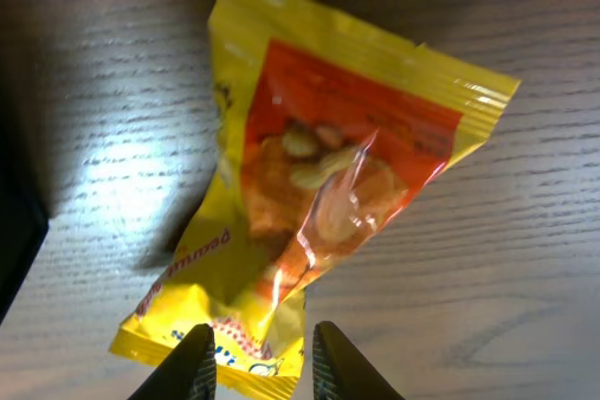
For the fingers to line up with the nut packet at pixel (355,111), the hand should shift 2 cm right.
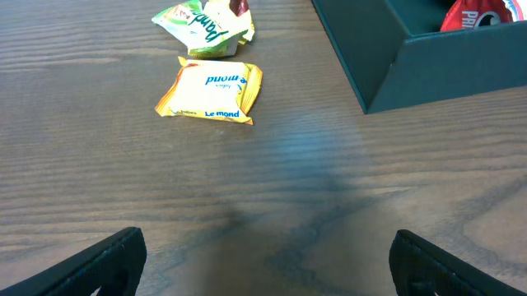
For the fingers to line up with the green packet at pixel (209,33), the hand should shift 5 cm left.
